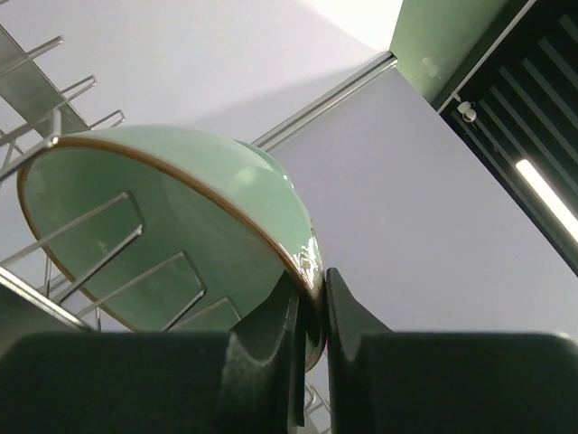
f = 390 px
I'm trying to tell which is farther from the camera, pixel <540, 146> or pixel <372, 103>.
pixel <540, 146>
Could you estimate how far pixel <353, 311> is from the camera?
9.5 cm
Which is the closer of the two, pixel <165, 186> or pixel <295, 319>?
pixel <295, 319>
closer one? pixel <138, 16> / pixel <577, 214>
pixel <138, 16>
